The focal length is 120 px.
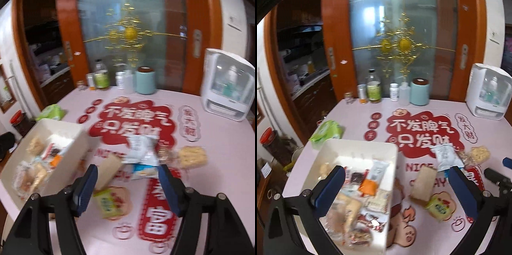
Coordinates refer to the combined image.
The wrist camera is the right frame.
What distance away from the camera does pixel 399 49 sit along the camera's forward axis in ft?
1.904

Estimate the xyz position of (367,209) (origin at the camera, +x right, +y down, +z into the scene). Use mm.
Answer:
(-48, 213, 268)

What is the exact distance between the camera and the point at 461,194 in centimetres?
7.2

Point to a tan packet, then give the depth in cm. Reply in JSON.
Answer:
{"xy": [423, 185], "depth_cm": 30.7}

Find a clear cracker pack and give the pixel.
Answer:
(478, 155)

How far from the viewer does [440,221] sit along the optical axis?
22.8cm

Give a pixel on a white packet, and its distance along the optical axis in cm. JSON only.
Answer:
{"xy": [446, 157], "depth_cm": 33.9}

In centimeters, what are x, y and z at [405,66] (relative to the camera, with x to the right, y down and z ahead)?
(11.3, -35.5, 64.0)

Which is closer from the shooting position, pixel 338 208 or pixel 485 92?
pixel 338 208

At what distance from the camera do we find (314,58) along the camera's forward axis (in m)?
1.707

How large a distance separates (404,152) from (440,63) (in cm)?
55.8

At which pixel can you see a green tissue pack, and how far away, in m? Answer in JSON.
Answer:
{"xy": [326, 133], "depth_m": 0.471}

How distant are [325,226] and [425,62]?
32.42 inches

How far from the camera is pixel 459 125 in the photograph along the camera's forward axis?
505 millimetres

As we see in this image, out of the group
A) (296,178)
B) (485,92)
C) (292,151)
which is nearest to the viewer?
(296,178)

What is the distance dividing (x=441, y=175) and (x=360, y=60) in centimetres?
71.7

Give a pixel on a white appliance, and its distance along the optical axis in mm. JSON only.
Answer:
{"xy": [489, 93], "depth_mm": 452}

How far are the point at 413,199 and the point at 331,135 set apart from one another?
39.5 cm

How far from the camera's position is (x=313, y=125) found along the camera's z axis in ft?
4.548

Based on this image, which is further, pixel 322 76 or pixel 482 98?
pixel 322 76

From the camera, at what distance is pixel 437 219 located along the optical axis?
23.2cm

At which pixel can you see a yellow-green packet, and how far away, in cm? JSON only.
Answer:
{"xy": [439, 208], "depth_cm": 24.5}

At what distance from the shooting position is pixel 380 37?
548 millimetres
